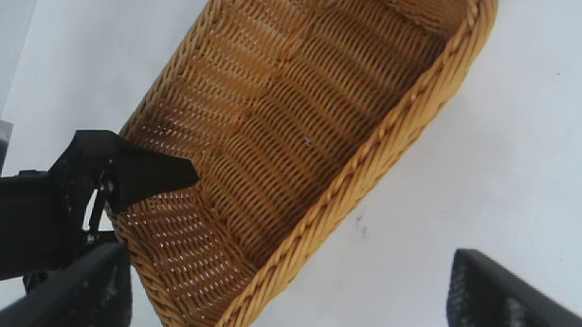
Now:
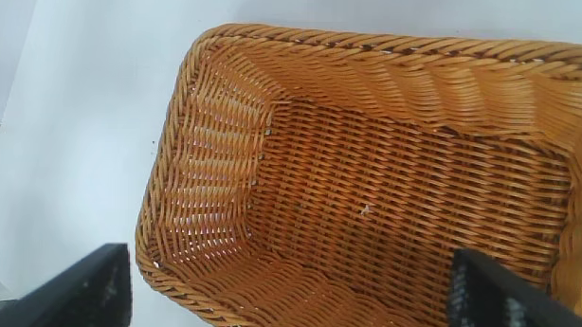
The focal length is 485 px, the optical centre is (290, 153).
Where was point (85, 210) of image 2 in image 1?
hidden
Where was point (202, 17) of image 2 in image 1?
hidden
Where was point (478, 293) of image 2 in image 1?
on the gripper
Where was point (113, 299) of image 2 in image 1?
on the gripper
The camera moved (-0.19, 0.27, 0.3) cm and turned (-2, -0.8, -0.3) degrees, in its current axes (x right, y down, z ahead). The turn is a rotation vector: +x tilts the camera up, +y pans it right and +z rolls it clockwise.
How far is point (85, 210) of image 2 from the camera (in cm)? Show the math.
In image 1: hidden, so can't triangulate
Estimated depth ~ 50.2 cm
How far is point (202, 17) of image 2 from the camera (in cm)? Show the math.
In image 1: hidden, so can't triangulate
Estimated depth ~ 45.8 cm
